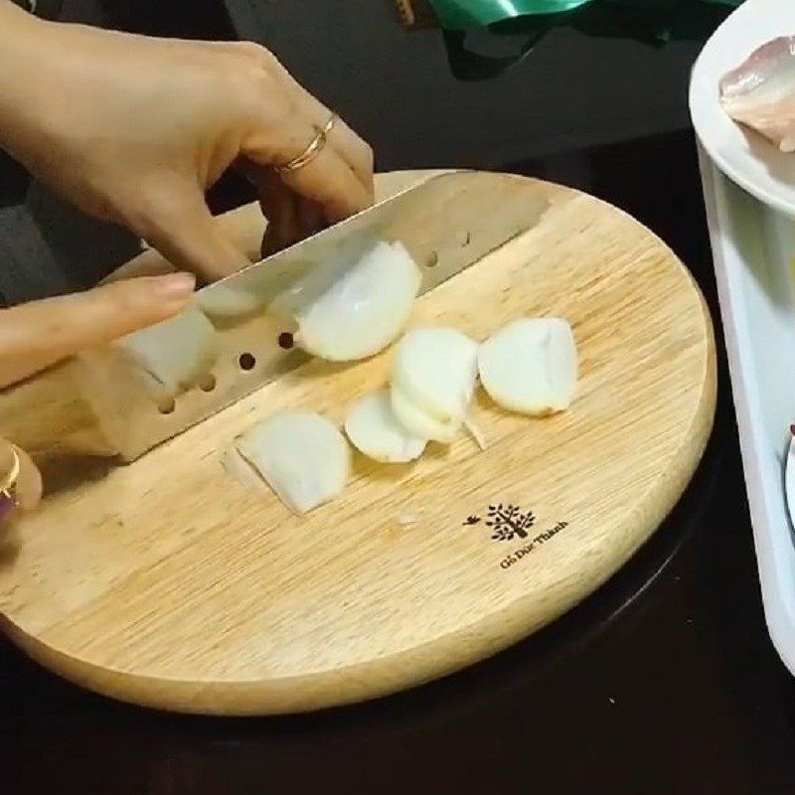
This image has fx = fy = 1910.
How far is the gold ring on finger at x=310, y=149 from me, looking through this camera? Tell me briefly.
Maybe 66.0 centimetres.

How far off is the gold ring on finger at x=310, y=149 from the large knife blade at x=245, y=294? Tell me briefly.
Straight line: 6.2 centimetres.

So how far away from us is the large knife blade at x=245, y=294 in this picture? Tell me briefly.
I'd estimate 63.3 centimetres.

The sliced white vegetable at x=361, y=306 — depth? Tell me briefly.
Close to 65.8 centimetres.

